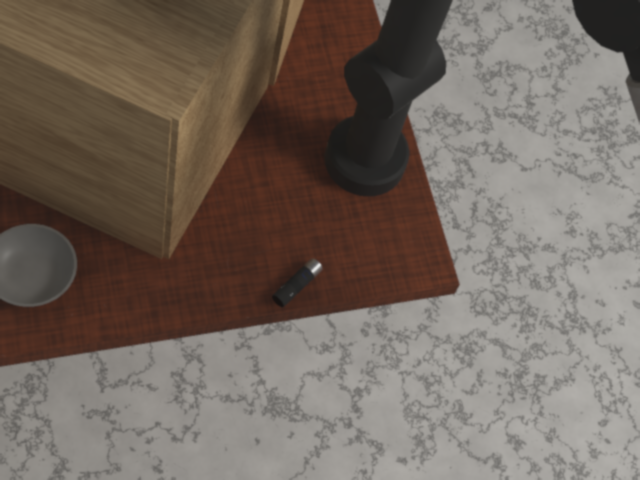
Q: Check whether the distance from the camera to the spot at 563,122 is below 1.8 metres.
A: No.
Q: Check whether the distance from the camera to the bowl at 35,265 is below 0.9 metres.
A: No.
Q: Check whether the distance from the camera to the battery at 297,282 is below 0.99 metres.
A: No.
Q: Check whether the distance from the camera to the spot at 388,414 is below 1 metre.
A: No.
Q: Check whether the distance from the camera to the spot at 178,415 is below 3 metres.
A: Yes.
Q: Check whether the distance from the camera to the spot at 21,245 is below 0.98 metres.
A: No.
Q: Tell me the distance between the camera and the spot at 396,141. Report lengths in m.
A: Approximately 1.43 metres.
Q: What's the depth of the spot at 435,359 in this frame? Report lengths in m.
A: That's 2.29 metres.
